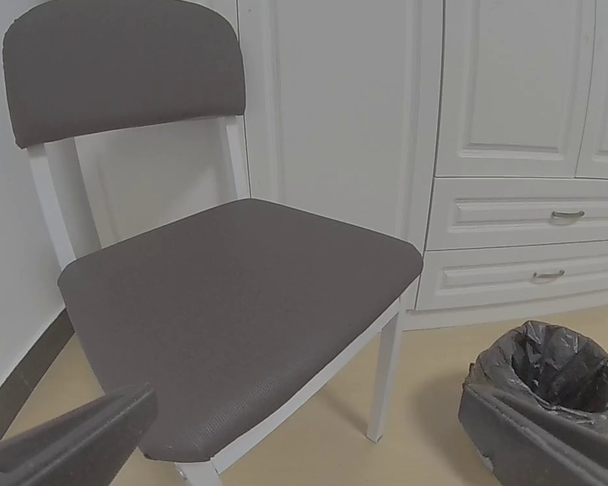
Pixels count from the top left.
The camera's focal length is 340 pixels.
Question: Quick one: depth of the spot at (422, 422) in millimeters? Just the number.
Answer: 648

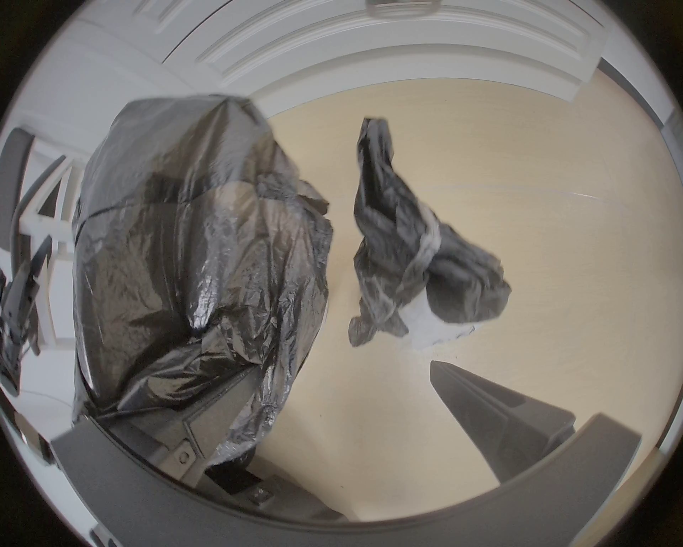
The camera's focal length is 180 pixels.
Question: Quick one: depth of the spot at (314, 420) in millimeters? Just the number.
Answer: 239

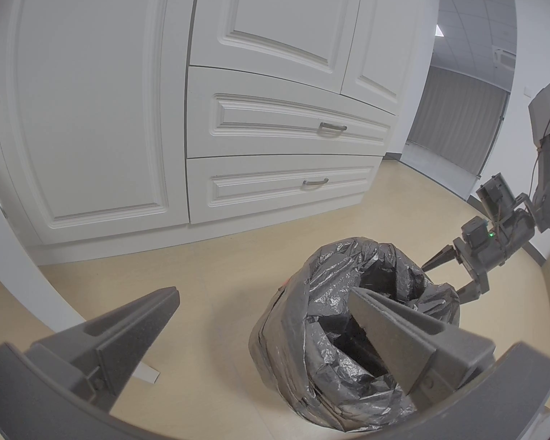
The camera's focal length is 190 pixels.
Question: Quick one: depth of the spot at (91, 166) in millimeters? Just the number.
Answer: 251

